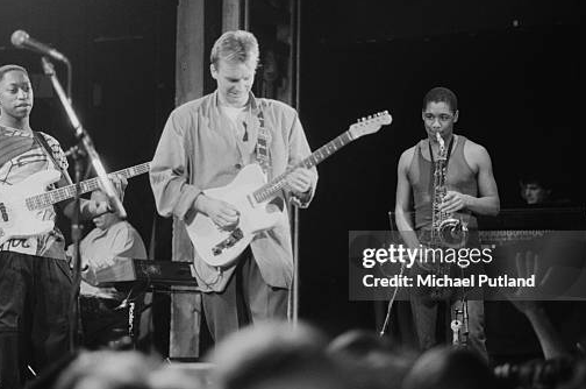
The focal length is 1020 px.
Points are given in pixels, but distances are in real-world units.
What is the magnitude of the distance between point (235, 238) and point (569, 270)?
2061 millimetres

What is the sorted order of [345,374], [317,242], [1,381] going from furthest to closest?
[317,242] > [1,381] > [345,374]

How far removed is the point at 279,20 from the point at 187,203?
1.51m

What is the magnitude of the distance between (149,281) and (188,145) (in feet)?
2.90

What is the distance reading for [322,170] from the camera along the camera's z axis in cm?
672

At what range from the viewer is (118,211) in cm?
481

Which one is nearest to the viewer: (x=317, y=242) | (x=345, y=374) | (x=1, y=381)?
(x=345, y=374)

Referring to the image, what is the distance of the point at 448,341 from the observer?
19.5 feet

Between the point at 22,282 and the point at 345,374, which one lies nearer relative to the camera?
the point at 345,374

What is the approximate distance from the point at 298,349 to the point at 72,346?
319 centimetres

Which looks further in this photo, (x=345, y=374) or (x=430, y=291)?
(x=430, y=291)

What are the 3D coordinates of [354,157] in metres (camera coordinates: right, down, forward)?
(0.40, -0.24, 6.74)

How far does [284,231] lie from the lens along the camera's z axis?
6021 mm

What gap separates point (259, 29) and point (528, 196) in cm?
212

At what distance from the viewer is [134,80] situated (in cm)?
689

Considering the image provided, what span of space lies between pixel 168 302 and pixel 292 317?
81 centimetres

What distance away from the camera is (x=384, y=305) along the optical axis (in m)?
6.48

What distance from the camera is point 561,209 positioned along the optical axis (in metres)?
6.28

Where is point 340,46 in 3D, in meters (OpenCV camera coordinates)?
(0.33, -1.04, 7.20)

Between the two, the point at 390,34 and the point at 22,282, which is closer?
the point at 22,282

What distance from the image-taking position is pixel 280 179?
597 cm

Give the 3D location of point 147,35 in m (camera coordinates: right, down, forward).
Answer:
(-0.99, -1.07, 6.90)

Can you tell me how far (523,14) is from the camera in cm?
691
